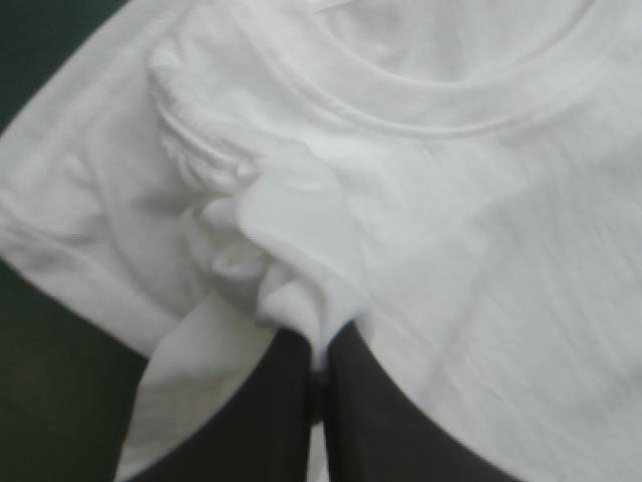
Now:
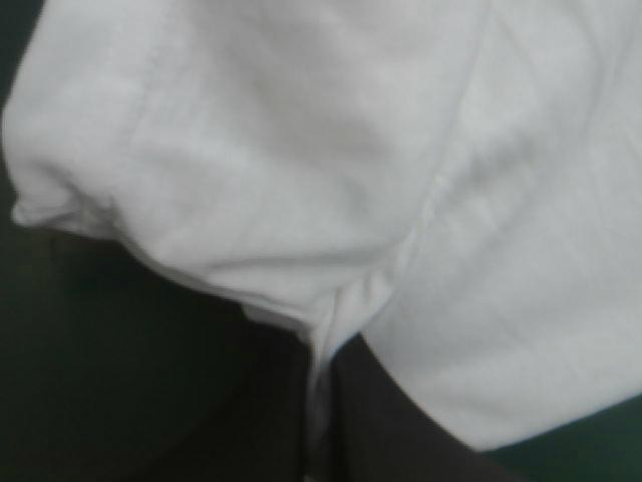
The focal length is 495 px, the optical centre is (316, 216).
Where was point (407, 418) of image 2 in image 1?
on the gripper
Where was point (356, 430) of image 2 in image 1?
on the gripper
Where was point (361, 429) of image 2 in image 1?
on the gripper
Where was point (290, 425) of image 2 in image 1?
on the gripper
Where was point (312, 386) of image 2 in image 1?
on the gripper
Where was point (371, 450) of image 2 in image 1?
on the gripper
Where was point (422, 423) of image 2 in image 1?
on the gripper
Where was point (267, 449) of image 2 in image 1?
on the gripper
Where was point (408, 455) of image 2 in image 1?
on the gripper
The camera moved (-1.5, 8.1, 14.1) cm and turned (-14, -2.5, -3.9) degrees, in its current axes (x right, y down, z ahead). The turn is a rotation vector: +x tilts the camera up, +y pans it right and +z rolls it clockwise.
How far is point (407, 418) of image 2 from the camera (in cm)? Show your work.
Match in image 1: it moves with the camera, so can't triangulate
Depth by eye ≈ 7.4 cm
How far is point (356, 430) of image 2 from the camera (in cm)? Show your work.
Match in image 1: it moves with the camera, so can't triangulate
Depth by eye ≈ 7.0 cm
